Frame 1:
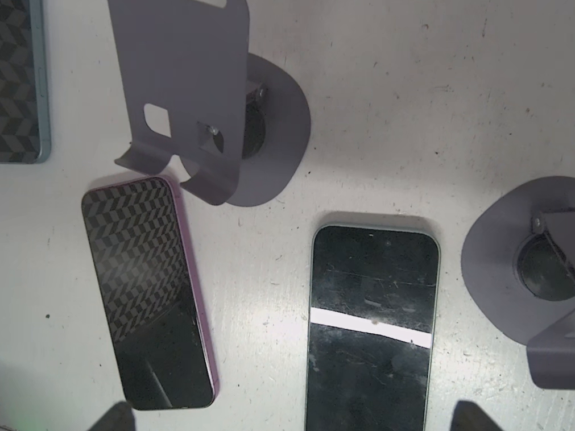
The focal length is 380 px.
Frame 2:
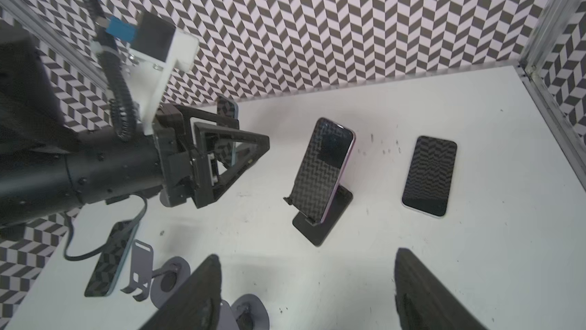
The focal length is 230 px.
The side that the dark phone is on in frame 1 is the left.
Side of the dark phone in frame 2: right.
